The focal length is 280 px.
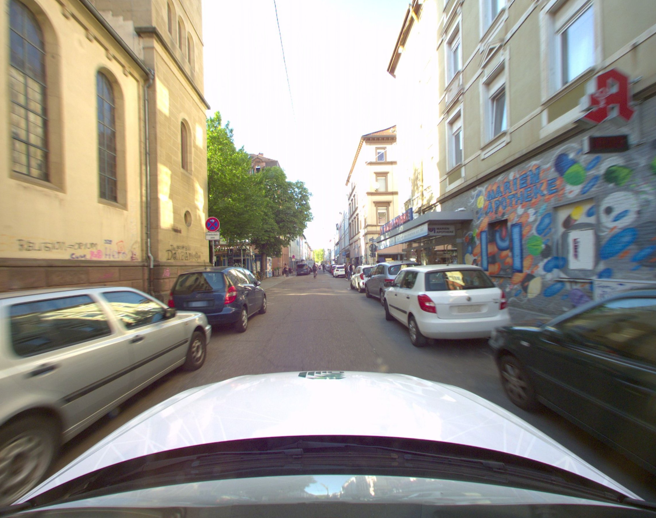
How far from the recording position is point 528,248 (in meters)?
7.88

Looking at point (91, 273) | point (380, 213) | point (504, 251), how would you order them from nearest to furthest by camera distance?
point (91, 273)
point (504, 251)
point (380, 213)

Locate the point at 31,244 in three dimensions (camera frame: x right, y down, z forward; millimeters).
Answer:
(-6992, -334, 6316)

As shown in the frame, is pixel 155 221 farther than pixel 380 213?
No

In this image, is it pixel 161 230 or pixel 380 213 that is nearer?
pixel 161 230

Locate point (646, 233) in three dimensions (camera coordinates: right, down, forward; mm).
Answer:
(5556, -441, 5141)

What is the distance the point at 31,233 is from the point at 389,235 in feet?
48.1

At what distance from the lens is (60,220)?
707 cm

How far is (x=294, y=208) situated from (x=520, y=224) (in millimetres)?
21950

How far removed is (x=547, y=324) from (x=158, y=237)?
39.1ft

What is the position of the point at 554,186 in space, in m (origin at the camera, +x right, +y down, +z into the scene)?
(5.45, -1.72, 7.02)

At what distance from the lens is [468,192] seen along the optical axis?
10966mm

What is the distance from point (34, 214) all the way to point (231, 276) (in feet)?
16.2

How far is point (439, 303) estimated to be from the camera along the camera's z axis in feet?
14.9

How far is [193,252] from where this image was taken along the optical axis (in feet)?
44.9

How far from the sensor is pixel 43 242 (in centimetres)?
662

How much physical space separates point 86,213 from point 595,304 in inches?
428

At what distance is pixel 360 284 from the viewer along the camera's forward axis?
15.1 m

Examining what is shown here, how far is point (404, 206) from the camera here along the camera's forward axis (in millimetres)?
18413

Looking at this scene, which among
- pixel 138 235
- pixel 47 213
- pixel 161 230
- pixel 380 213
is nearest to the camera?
pixel 47 213

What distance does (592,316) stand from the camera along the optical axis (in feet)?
7.46

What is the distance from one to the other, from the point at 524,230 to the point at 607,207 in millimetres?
2265

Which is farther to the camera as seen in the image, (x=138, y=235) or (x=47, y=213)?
(x=138, y=235)
